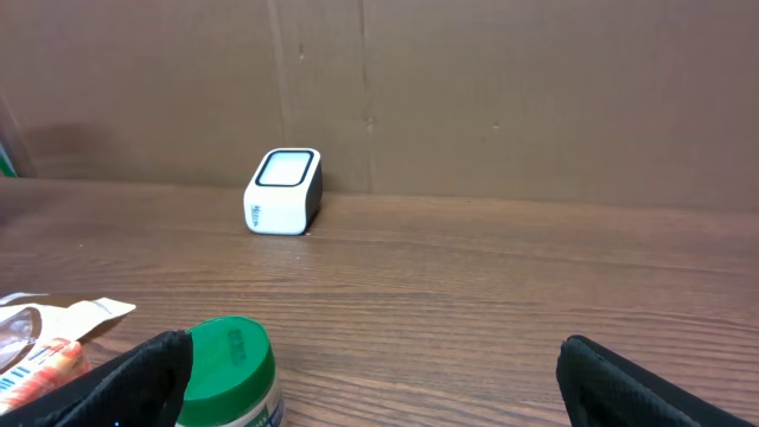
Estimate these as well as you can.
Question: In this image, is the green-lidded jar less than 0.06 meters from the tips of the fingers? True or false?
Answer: false

